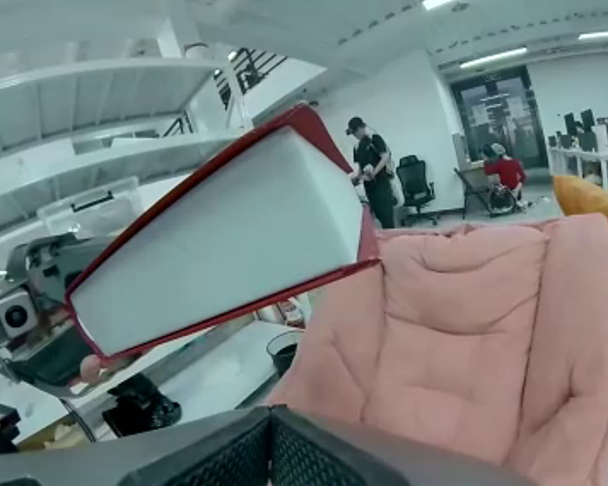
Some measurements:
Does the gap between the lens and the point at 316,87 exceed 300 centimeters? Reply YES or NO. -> YES
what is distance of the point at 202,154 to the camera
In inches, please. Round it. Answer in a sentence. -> Looking through the camera, the point at 202,154 is about 57 inches away.
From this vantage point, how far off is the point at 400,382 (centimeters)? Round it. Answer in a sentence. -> Looking through the camera, the point at 400,382 is about 55 centimeters away.
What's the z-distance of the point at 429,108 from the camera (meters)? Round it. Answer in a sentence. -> The distance between the lens and the point at 429,108 is 4.01 meters.
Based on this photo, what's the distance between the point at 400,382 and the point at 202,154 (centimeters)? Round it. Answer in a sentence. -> distance from the point at 400,382 to the point at 202,154 is roughly 150 centimeters
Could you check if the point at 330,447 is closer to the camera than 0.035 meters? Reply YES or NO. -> NO
